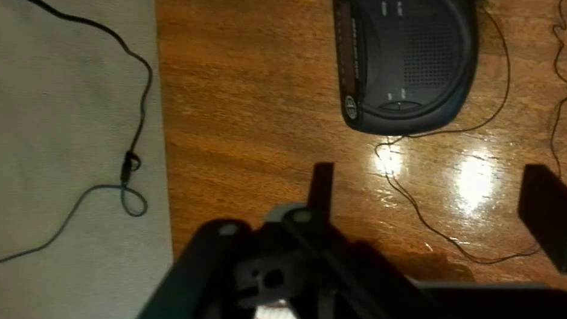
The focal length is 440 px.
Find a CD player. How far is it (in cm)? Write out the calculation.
Location: (407, 41)
Endpoints: (336, 46), (477, 35)
Span in pixels = sqrt((477 - 336)**2 + (46 - 35)**2) = 141 px
Physical span ~ 10.0 cm
Distance = focal length * physical span / span in pixels = 440 * 10.0 / 141 = 31.2 cm
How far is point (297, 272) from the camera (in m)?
0.12
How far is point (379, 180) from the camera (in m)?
0.40
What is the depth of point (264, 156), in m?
0.42
